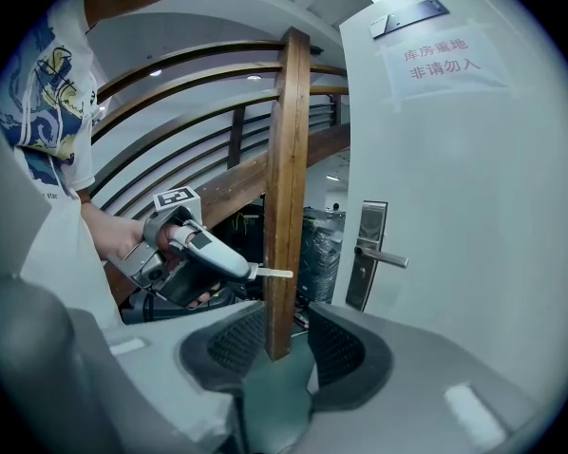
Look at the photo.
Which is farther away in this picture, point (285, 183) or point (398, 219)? Point (285, 183).
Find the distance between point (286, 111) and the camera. 57.1 cm.
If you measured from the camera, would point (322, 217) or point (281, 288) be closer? Point (281, 288).
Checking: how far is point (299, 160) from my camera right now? 65.1 cm.
